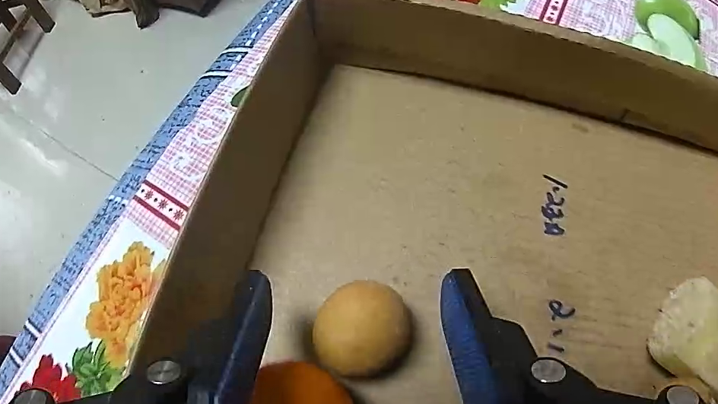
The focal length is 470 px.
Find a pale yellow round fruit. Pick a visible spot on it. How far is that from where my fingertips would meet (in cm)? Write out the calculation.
Where the fingertips would meet: at (354, 282), depth ≈ 13.1 cm
Pale yellow round fruit: at (363, 328), depth ≈ 11.9 cm
Forward = object depth - fingertip depth = 11.9 - 13.1 = -1.2 cm
Right of the fingertips ≈ 0.3 cm
Down from the fingertips ≈ 1.0 cm
Total distance = √(forward² + right² + down²) = √((-1.2)² + 0.3² + 1.0²) = 1.6 cm
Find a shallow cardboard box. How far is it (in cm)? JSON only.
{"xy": [531, 35], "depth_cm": 15.0}
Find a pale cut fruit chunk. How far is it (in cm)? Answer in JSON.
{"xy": [702, 339], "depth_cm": 10.3}
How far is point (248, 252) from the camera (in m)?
0.152
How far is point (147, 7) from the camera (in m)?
1.342
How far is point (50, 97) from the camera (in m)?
1.309
